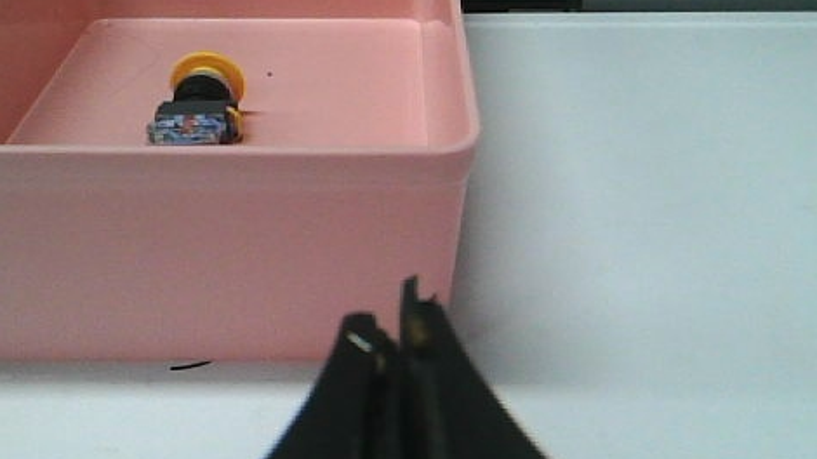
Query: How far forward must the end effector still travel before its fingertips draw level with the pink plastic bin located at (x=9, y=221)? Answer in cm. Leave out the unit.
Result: 15.3
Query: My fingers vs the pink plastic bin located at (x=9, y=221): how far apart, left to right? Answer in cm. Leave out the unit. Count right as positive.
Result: -12.4
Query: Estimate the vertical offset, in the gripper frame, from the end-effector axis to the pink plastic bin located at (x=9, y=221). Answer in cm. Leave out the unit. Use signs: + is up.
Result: -5.1
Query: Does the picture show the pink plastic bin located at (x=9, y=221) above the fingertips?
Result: yes
